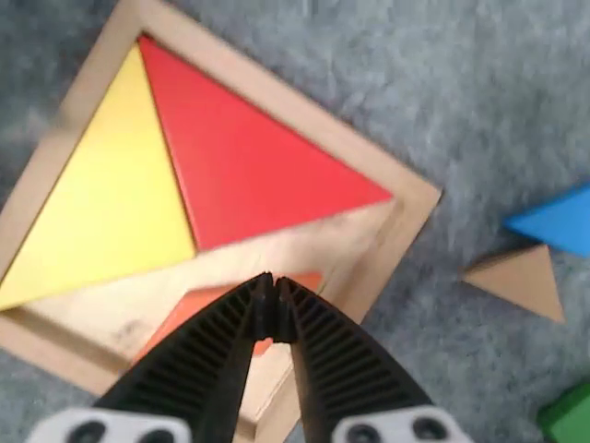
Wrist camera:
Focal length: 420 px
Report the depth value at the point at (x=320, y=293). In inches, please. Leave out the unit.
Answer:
6
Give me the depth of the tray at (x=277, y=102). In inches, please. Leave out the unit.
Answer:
6
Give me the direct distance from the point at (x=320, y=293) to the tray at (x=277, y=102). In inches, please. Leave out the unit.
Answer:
3
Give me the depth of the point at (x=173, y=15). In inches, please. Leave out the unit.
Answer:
5
